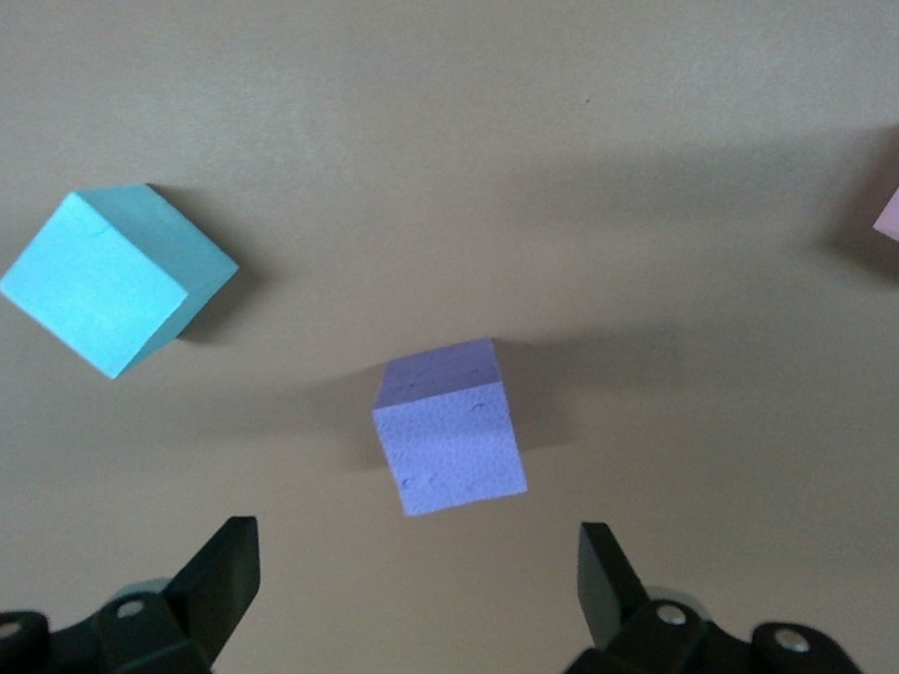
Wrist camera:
From this camera angle, which side of the light blue block at (117, 273) should you search to find the purple foam cube at (441, 407): right or left?
right
Suppose someone exchanges the positions of the purple foam cube at (441, 407) and the light blue block at (117, 273); where would the light blue block at (117, 273) sit relative to the purple foam cube at (441, 407) in the photo, left or right?
right
If detections are sorted by top-left-origin y in ascending order, which comes first, the light blue block at (117, 273) or the purple foam cube at (441, 407)?
the light blue block
